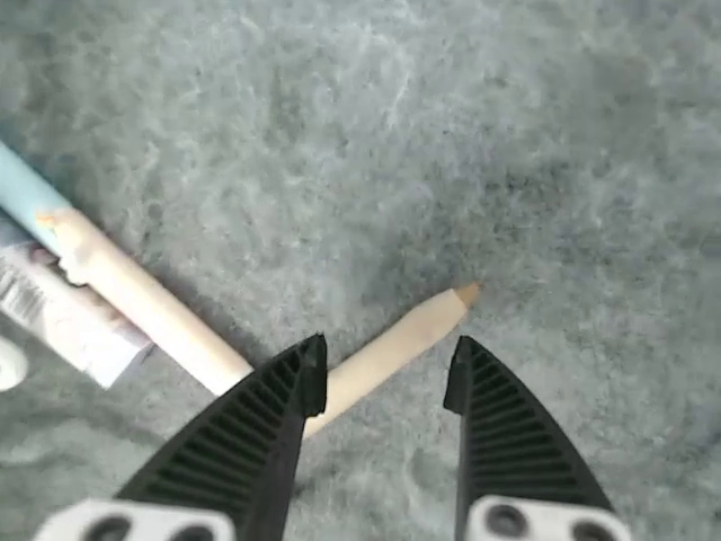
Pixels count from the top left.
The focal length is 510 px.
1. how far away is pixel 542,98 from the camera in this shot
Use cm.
Maybe 13.4 cm.
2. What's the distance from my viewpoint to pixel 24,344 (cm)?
Depth: 15.9 cm.
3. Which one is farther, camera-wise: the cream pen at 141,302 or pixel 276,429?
It would be the cream pen at 141,302.
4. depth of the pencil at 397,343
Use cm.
14.4 cm, roughly.
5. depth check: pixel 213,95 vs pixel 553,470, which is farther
Pixel 213,95 is the farther one.
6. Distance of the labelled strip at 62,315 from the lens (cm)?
The labelled strip at 62,315 sits about 14.0 cm away.
